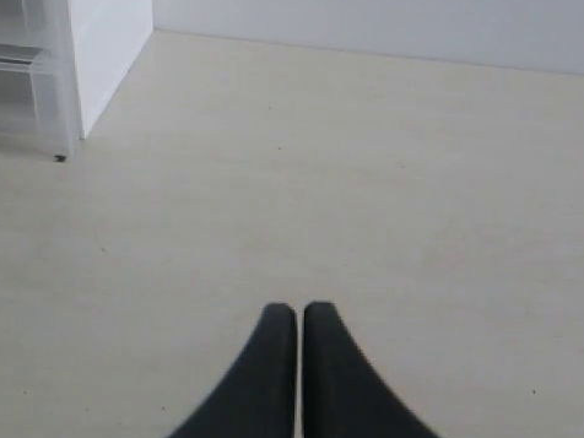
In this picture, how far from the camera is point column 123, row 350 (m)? ~0.320 metres
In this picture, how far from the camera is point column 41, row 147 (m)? ~0.459 metres
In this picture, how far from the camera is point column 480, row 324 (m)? ~0.355 metres
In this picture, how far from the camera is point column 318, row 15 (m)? ~0.639 metres
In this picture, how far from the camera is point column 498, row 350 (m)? ~0.341 metres
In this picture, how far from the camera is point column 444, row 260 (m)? ~0.397 metres
